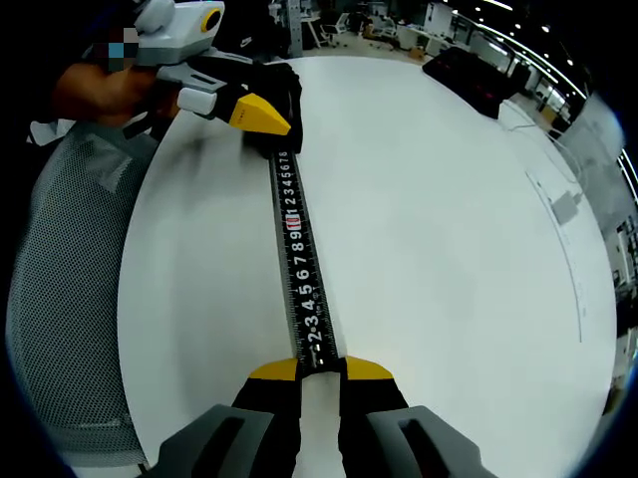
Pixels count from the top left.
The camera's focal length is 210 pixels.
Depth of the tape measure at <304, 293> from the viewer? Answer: approximately 12.0 centimeters
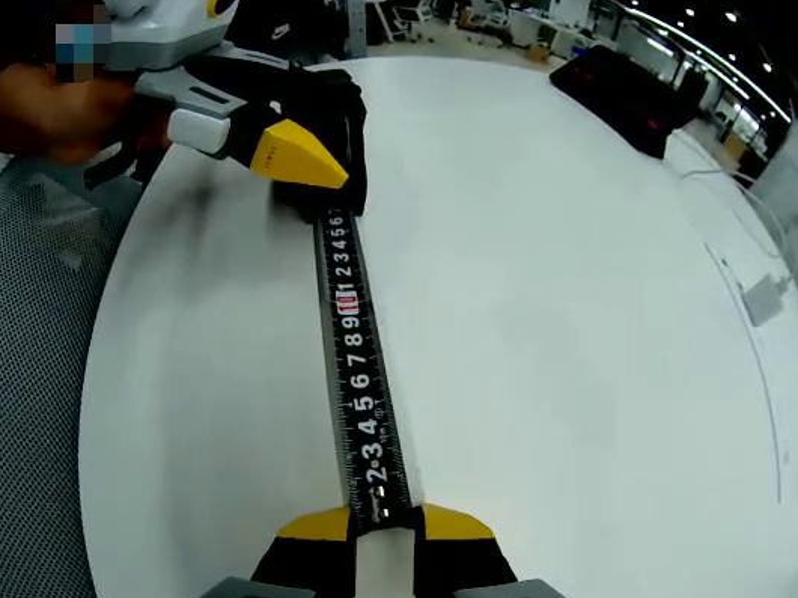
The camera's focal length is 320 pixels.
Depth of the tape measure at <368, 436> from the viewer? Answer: approximately 11.6 centimeters
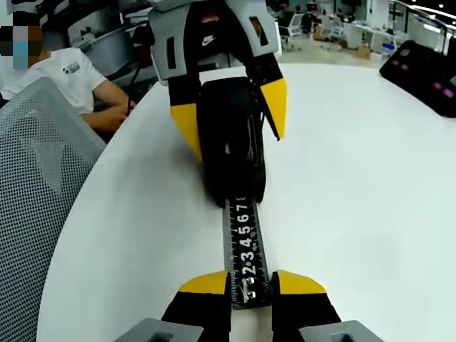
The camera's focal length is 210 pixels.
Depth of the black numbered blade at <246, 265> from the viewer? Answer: approximately 12.2 centimeters
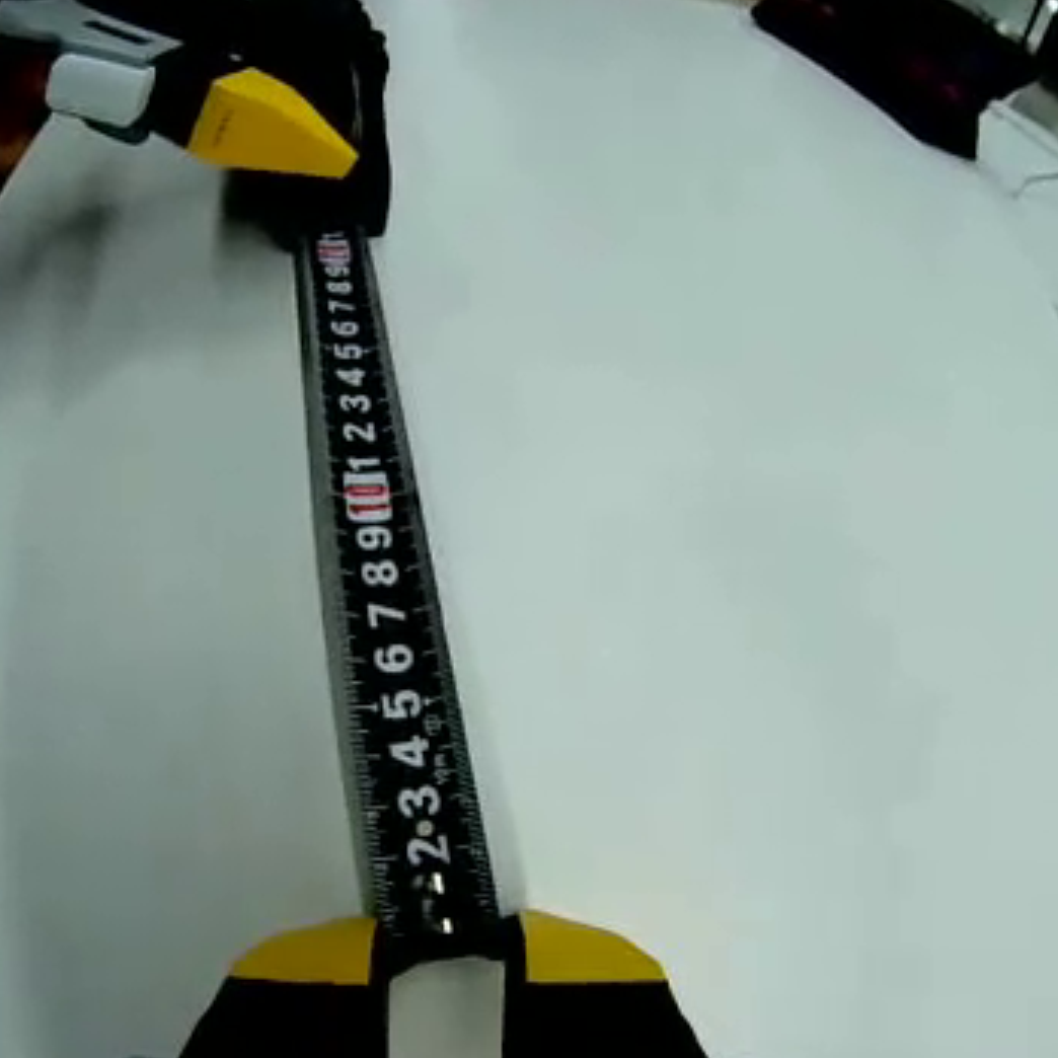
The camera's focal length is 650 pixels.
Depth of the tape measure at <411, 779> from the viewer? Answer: approximately 11.6 centimeters
